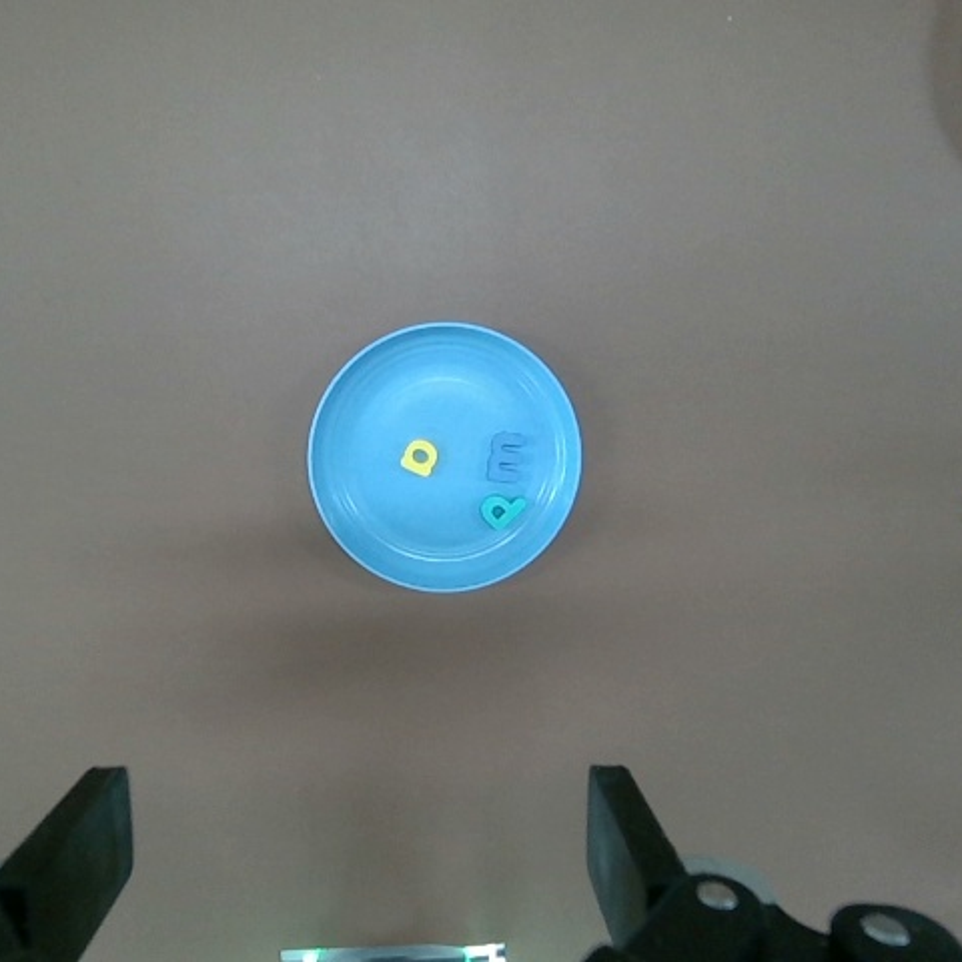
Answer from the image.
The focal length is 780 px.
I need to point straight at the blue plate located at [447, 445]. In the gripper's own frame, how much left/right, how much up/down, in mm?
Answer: 37 millimetres to the right, then 58 millimetres up.
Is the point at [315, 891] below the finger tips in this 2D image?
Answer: Yes.
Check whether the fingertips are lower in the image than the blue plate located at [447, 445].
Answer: Yes.
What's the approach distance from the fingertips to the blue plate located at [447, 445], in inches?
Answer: 16.5 inches.
